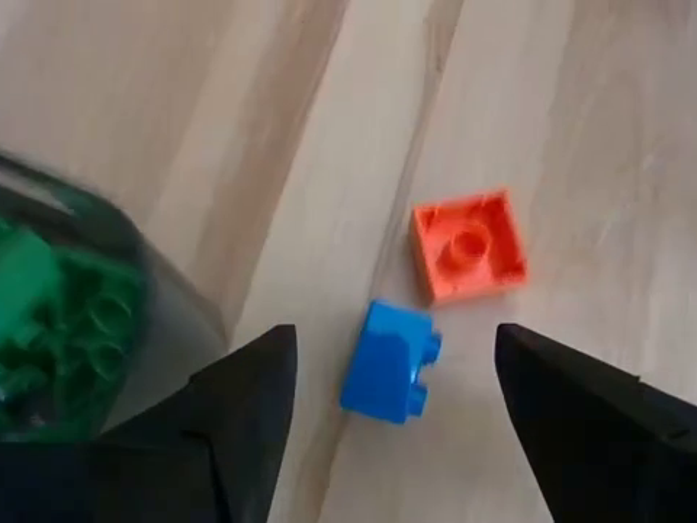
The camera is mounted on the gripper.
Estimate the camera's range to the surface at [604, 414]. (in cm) 6.8 centimeters.
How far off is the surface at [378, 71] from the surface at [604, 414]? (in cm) 16.4 centimeters.
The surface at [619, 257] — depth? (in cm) 17.3 centimeters.
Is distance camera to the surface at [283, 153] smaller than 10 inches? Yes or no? Yes.
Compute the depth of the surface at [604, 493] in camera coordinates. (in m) 0.068 meters.
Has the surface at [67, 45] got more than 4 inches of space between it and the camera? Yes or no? Yes.
